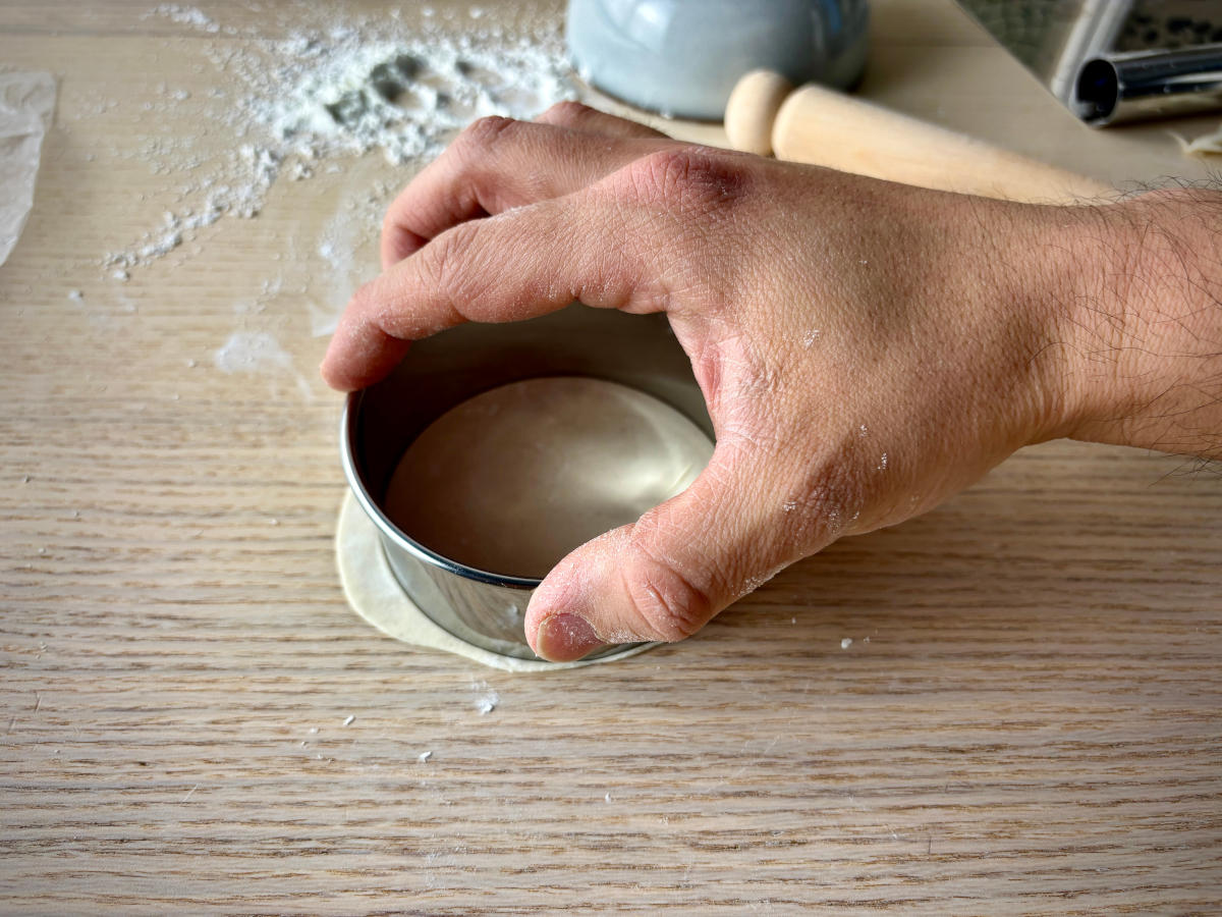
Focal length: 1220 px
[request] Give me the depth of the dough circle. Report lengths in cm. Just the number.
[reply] 28.2
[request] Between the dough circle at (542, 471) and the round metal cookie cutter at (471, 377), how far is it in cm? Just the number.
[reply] 3.2
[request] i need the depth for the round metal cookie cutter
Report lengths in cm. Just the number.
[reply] 29.6
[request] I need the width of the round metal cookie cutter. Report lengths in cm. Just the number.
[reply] 8.6
